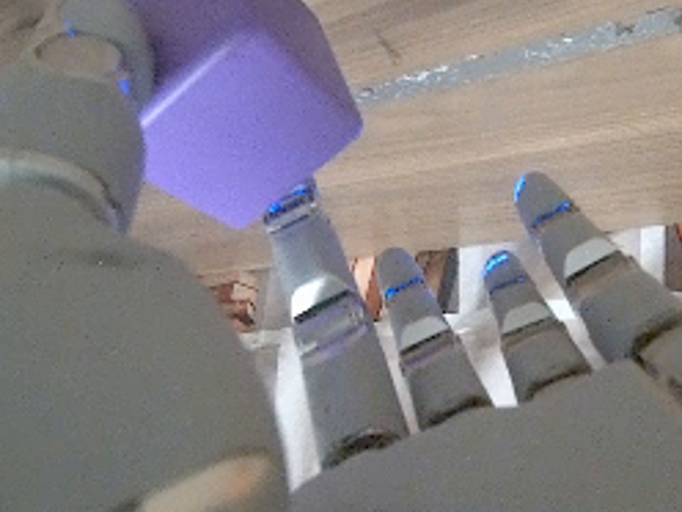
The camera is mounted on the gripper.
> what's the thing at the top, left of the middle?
it's a purple block with rounded edges.
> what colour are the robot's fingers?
mostly grey
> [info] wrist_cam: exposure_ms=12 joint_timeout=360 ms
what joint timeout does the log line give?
360 ms
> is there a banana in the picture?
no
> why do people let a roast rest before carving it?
resting helps the meat hold on to its juices when it's cut.
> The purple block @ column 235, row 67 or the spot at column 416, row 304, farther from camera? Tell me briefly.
Looks like the spot at column 416, row 304.
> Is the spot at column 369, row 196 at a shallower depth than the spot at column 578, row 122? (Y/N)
N
